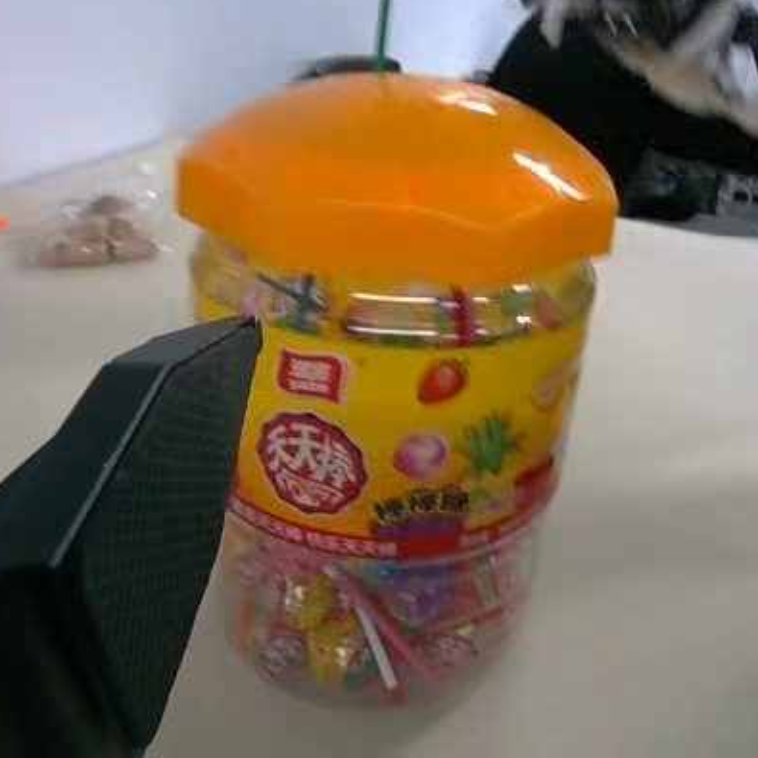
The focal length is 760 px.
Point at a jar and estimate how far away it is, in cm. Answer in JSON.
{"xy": [407, 225], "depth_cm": 17.9}
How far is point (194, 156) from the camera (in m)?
0.211
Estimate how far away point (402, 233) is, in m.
0.179
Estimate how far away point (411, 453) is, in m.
0.205
